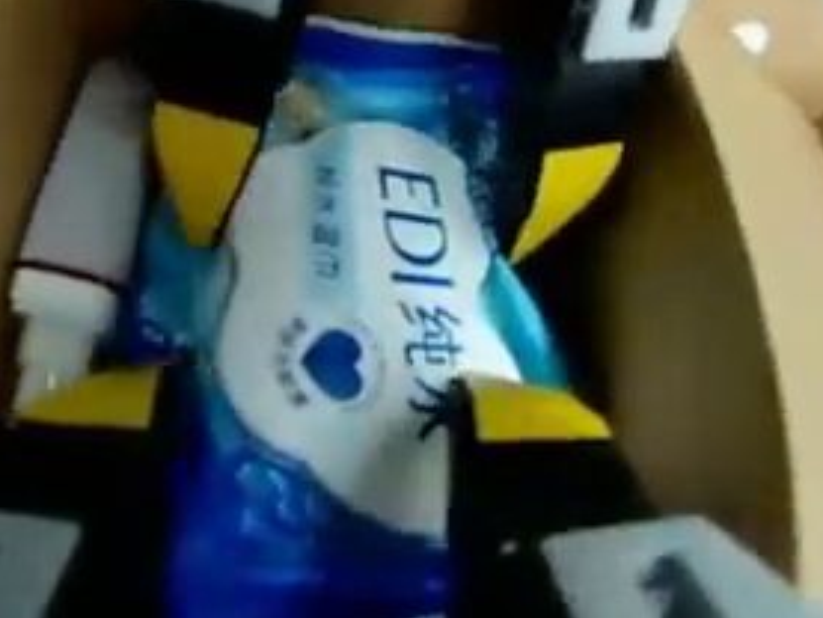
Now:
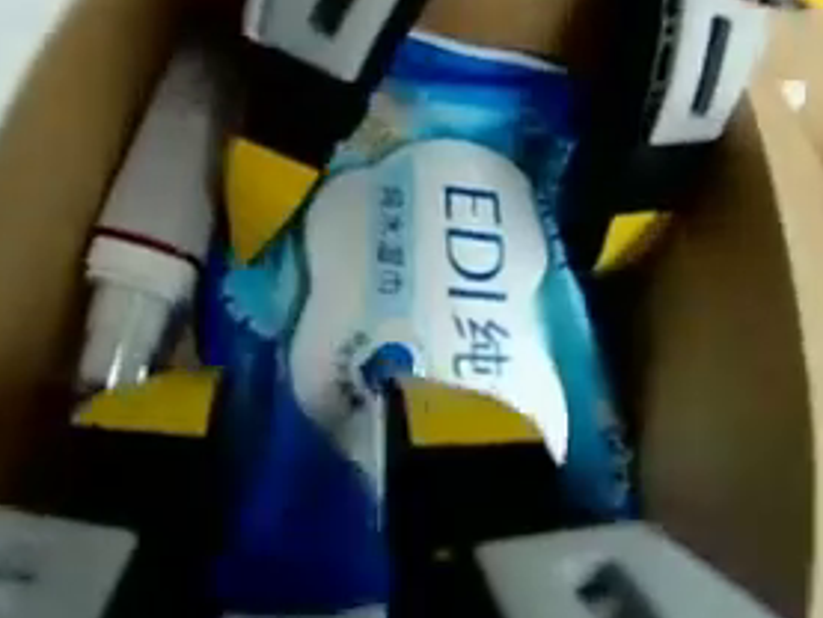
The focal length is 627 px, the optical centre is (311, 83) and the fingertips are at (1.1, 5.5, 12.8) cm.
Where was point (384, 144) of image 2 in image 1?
[311, 123]
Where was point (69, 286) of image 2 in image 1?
out of view
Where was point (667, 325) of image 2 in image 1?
[627, 293]
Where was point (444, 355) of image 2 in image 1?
[394, 343]
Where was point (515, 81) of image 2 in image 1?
[436, 63]
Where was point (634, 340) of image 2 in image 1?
[597, 311]
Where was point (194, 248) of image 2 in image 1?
[117, 274]
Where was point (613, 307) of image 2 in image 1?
[560, 289]
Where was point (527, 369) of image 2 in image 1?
[482, 359]
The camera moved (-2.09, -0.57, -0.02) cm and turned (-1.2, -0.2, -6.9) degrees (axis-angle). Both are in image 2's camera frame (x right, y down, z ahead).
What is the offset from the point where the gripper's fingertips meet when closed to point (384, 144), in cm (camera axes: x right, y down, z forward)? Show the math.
In image 1: (311, 123)
Lens distortion: small
With the camera's turn undone = (311, 123) rotated by (1.2, 0.2, 6.9) degrees = (309, 110)
Parallax in x = 309 - 384 = -75 px
Pixels from centre = 309 - 311 = -2 px
Depth = (focal length * move right - pixels from centre * move ahead) / parallax = (627 * (-2.09) - (-2) * (-0.02)) / (-75) = (-1310.43 - 0.04) / (-75) = -1310.47 / (-75) = 17.5 cm
Right of the camera = (x - centre x) * depth / focal length = (384 - 311) * 17.5 / 627 = 2.0 cm
Down from the camera = (y - centre y) * depth / focal length = (144 - 83) * 17.5 / 627 = 1.7 cm
Offset = (right, down, depth) - fingertips = (2.0, 1.7, 17.5) - (1.1, 5.5, 12.8) = (0.9, -3.8, 4.7) cm
Between the fingers? no
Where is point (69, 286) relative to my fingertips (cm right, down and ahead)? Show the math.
In image 1: out of view, so can't triangulate
Depth ≈ 13.7 cm
Right of the camera ≈ -5.8 cm
Down from the camera ≈ 4.9 cm
Offset = (right, down, depth) - fingertips = (-5.8, 4.9, 13.7) - (1.1, 5.5, 12.8) = (-6.9, -0.6, 0.9) cm
Between the fingers? no
